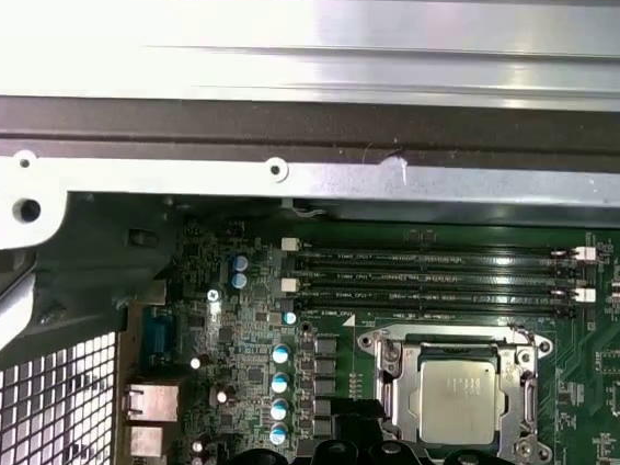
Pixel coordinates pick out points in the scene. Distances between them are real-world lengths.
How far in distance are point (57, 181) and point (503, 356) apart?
21.1 cm

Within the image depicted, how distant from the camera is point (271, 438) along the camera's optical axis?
0.219m

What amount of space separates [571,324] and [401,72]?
0.170 m

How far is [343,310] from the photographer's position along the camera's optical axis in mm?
229

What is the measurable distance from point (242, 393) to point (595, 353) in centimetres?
18.8

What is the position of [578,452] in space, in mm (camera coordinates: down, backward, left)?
(115, -220, -141)

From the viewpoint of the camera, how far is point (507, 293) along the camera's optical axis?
0.737ft

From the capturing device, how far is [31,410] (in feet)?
0.463

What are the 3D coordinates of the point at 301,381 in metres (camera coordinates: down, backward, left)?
(0.078, -0.228, 0.004)

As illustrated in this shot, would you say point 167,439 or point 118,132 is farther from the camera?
point 167,439

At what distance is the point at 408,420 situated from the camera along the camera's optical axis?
0.714 feet

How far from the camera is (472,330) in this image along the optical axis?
8.84 inches

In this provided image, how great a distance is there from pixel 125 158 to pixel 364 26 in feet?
0.709

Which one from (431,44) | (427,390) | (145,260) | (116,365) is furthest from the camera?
(431,44)

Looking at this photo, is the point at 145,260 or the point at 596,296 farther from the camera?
the point at 596,296

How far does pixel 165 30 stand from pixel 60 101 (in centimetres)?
20.8

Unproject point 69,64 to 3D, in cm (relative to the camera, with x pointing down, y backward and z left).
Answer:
(-10.3, -26.7, 14.7)

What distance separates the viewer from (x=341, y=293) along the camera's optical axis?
9.01 inches

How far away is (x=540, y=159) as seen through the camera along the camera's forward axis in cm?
8.2

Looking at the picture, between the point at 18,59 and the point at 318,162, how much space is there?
27.5 cm

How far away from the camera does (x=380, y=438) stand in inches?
4.89

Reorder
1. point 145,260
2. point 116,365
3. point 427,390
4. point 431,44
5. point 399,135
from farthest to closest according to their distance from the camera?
point 431,44, point 427,390, point 116,365, point 145,260, point 399,135

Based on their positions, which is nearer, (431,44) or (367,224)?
(367,224)
